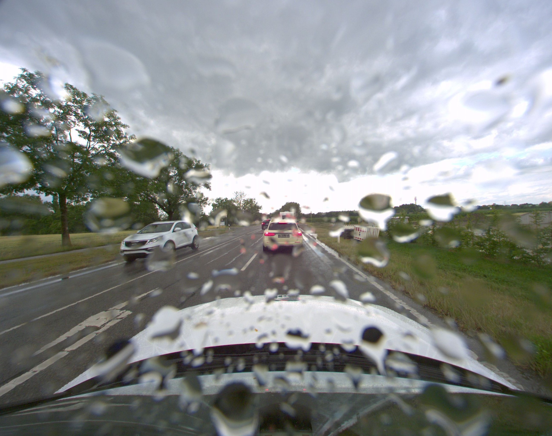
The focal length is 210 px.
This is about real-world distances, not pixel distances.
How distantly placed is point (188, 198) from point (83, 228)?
6262cm

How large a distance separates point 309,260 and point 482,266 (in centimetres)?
565

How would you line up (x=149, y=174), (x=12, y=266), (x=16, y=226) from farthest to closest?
(x=16, y=226) > (x=149, y=174) > (x=12, y=266)

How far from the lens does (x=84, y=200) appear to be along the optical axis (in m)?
21.2

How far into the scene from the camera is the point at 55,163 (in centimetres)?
1199

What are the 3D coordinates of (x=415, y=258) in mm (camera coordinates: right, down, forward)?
(5110, 1555, 7797)

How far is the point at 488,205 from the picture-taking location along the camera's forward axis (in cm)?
754

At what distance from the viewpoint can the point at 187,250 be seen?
1030 cm

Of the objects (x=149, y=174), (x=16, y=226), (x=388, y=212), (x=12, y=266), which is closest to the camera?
(x=12, y=266)

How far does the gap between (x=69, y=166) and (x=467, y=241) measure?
21501mm

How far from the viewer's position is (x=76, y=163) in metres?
12.4

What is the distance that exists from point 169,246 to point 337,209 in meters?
8.61

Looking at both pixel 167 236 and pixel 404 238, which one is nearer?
pixel 167 236

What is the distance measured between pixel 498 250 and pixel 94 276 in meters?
13.4

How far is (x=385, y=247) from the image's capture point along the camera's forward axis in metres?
11.9

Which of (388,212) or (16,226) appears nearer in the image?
(388,212)

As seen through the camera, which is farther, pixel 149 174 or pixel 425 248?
pixel 149 174

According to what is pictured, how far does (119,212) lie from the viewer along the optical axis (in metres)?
69.3

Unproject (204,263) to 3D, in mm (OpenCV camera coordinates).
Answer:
(-2627, 1608, 7154)

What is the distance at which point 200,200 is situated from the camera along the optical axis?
115 feet

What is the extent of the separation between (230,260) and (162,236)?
11.5 feet

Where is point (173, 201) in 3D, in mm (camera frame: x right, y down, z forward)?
(-14596, -2027, 28364)

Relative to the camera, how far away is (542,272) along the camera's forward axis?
560cm
